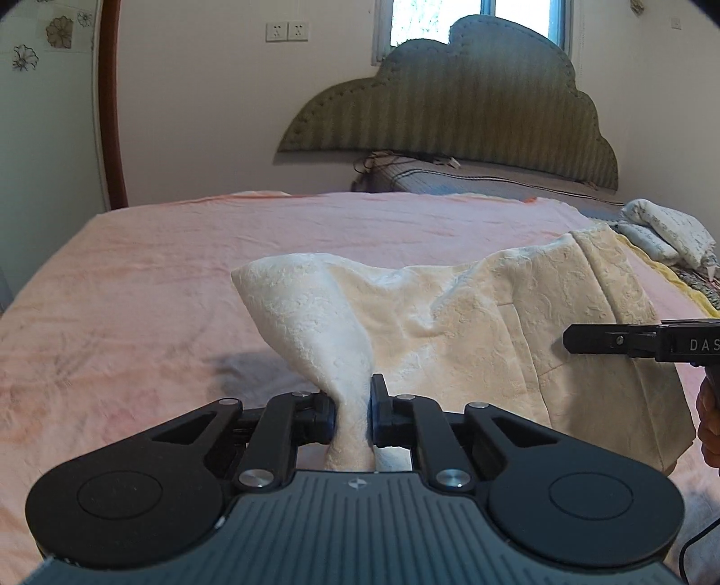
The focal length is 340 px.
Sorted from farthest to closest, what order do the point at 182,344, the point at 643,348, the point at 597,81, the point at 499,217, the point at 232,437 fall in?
the point at 597,81
the point at 499,217
the point at 182,344
the point at 643,348
the point at 232,437

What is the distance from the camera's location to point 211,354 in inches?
11.28

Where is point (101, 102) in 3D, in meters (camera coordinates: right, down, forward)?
(-1.042, -0.820, 0.893)

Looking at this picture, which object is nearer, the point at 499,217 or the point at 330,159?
the point at 499,217

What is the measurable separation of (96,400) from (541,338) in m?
0.354

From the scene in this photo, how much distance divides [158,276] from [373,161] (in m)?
1.069

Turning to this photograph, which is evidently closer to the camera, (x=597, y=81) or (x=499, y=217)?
(x=499, y=217)

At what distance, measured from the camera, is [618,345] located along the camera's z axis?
0.159 meters

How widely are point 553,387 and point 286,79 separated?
4.528ft

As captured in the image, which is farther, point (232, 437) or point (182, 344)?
point (182, 344)

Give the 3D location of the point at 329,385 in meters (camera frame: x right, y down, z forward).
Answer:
(-0.010, 0.032, 0.127)

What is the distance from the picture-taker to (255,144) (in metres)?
1.232

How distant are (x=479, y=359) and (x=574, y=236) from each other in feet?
0.404

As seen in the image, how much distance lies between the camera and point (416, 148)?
1.348 metres

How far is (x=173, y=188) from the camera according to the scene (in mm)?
1252

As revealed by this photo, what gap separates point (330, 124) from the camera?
1.223 metres

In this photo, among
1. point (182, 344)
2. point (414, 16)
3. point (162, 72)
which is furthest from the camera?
point (414, 16)

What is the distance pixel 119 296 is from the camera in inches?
13.16

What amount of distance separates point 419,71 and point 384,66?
0.154 m

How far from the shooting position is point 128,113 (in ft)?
3.292

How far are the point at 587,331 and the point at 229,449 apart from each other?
0.205m

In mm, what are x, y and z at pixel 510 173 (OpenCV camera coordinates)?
(771, -642, 1458)

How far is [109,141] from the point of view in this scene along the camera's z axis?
1.011m
